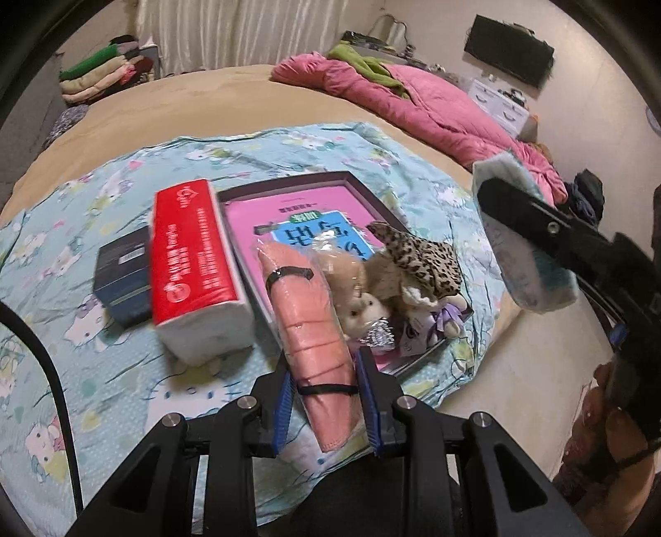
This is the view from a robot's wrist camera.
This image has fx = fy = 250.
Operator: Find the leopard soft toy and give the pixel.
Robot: x=422, y=264
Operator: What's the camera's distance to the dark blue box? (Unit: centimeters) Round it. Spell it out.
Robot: nineteen centimetres
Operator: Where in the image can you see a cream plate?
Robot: can't see any cream plate
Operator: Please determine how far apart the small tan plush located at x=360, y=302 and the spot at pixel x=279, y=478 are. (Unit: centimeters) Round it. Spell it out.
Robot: eighteen centimetres
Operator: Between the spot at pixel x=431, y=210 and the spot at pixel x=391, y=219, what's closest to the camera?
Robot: the spot at pixel x=391, y=219
